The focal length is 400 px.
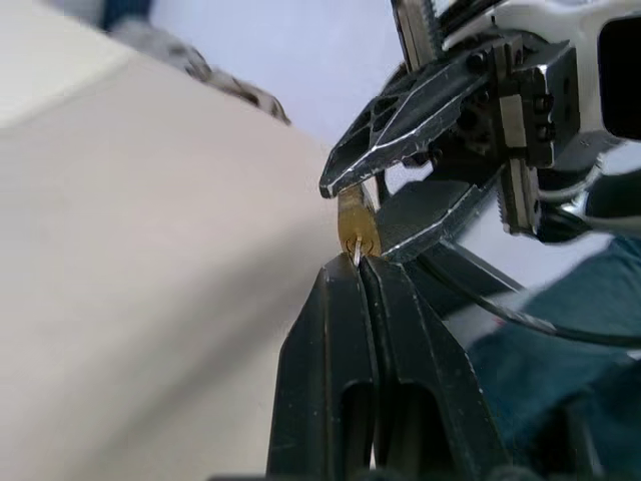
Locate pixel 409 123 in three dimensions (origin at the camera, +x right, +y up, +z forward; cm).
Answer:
(2.5, 3.3, 10.9)

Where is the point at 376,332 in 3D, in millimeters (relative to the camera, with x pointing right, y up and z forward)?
(10, -16, 68)

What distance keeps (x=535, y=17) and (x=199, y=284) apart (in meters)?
0.244

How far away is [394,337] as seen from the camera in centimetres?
6.6

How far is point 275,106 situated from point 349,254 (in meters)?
0.581

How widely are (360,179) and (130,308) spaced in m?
0.194

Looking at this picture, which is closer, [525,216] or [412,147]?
[412,147]

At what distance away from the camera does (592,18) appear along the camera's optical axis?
0.414 feet

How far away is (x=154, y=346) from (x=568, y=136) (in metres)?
0.227

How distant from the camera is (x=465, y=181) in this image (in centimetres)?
14.1

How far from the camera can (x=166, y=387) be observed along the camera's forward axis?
8.31 inches

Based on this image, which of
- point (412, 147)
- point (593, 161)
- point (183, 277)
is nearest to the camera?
point (412, 147)

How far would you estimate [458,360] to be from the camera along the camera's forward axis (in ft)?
0.209

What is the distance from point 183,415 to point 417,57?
200mm

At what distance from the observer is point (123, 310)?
236 mm

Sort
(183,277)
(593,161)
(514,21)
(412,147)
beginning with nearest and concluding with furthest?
(412,147) → (514,21) → (593,161) → (183,277)

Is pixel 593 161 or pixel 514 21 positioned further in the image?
pixel 593 161

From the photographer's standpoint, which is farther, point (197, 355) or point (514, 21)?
point (197, 355)

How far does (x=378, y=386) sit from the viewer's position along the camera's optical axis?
0.061m

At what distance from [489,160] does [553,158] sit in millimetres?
21

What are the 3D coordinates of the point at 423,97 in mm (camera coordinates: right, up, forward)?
(31, 43, 117)

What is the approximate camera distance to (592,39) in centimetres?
12.7

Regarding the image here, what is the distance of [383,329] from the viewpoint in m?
0.068
